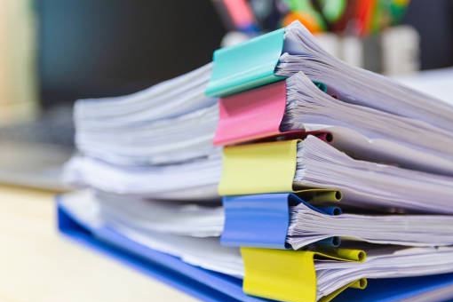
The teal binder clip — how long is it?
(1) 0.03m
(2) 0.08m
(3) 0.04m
(3)
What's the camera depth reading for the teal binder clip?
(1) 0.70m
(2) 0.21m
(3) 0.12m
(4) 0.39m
(4)
